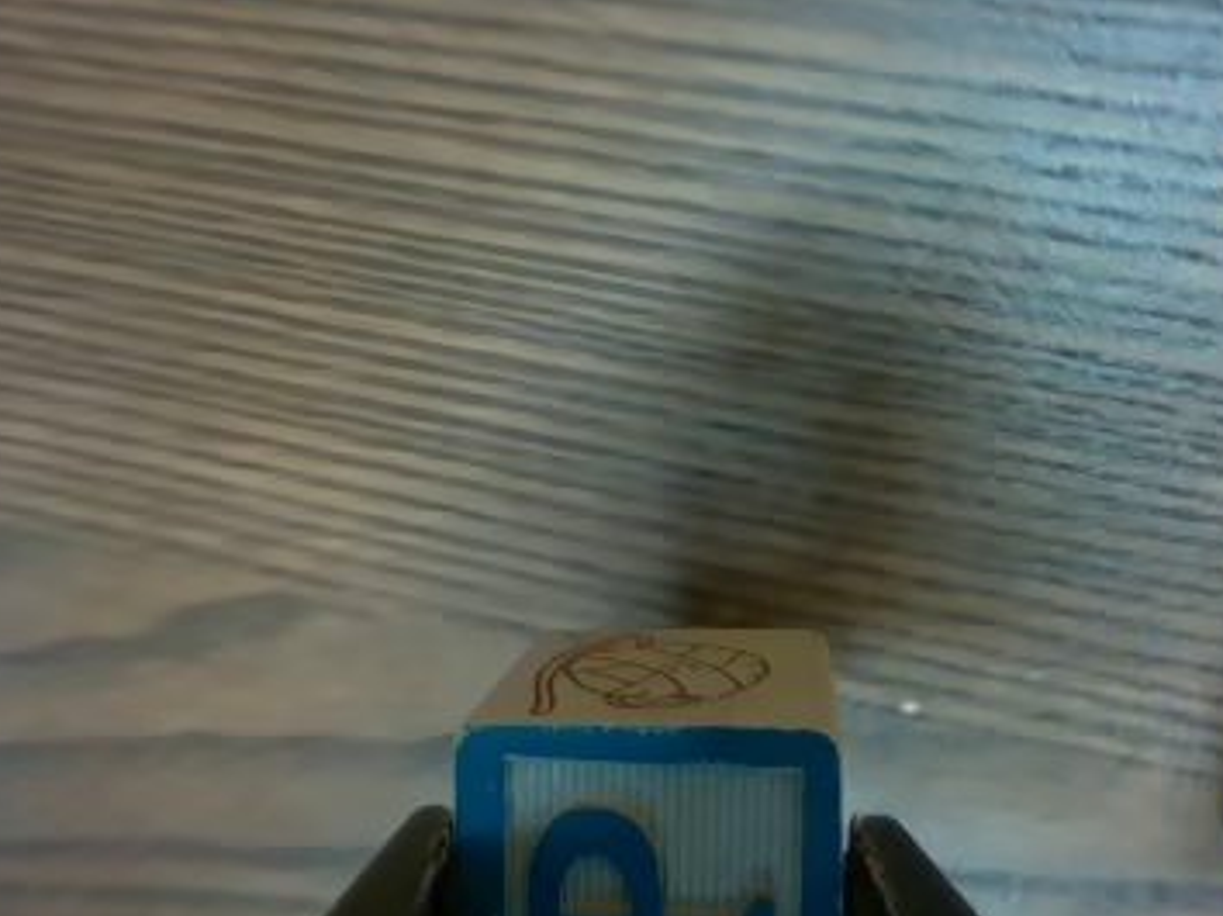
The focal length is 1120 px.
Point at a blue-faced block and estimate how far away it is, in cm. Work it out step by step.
Location: (651, 737)
Endpoints: (461, 858), (841, 858)
Span in pixels = 841 - 461 = 380 px
Real span ≈ 2.9 cm
Distance from the camera = focal length · real span / span in pixels = 1120 · 2.9 / 380 = 8.5 cm
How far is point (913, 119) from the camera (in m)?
0.133
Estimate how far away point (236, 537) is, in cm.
15.6
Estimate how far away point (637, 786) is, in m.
0.086
